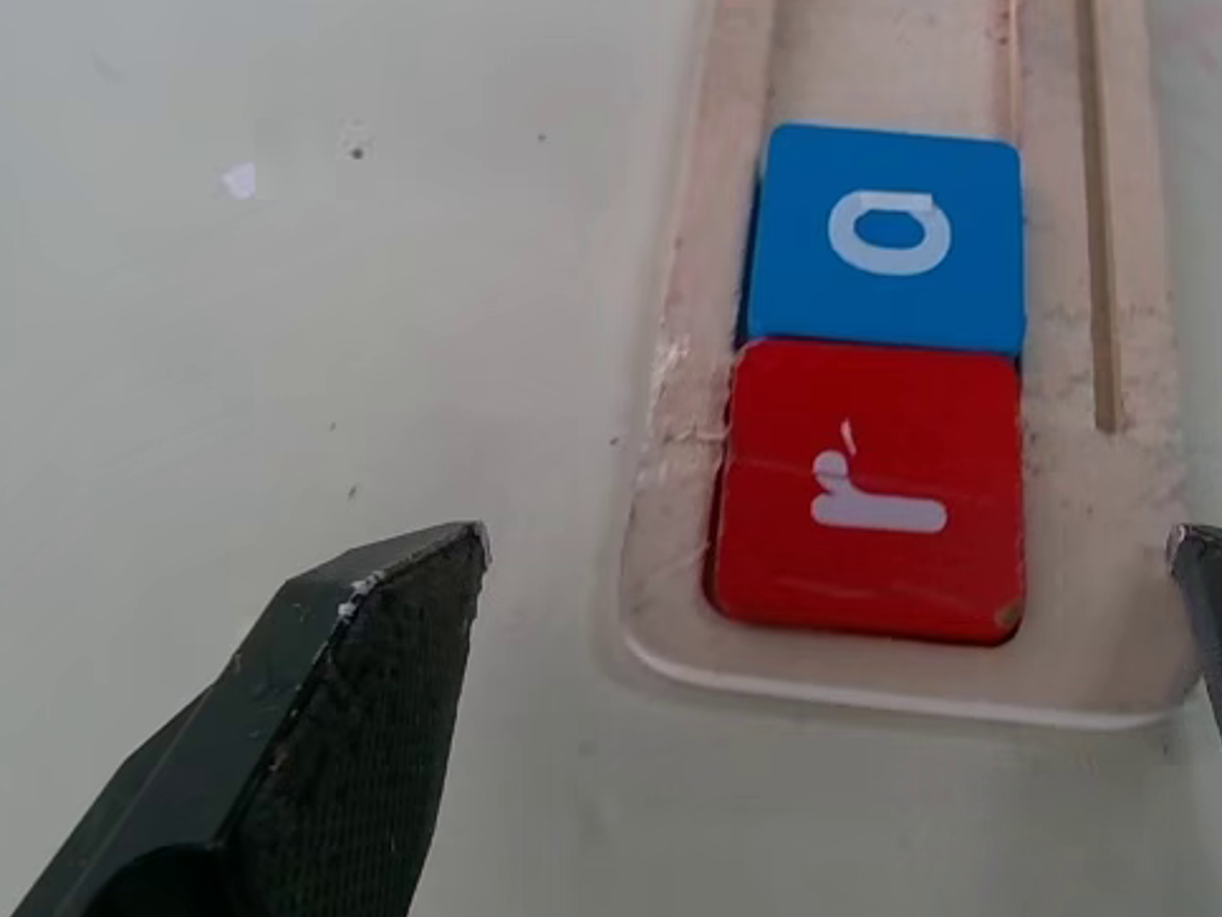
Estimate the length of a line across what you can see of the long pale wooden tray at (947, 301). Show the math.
Physical size ≈ 6.1 cm
Edge pixels: (662, 301), (1170, 301)
Apparent size = 1170 - 662 = 508 px
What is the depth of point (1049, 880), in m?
0.09
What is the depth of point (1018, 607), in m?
0.10
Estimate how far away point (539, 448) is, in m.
0.12
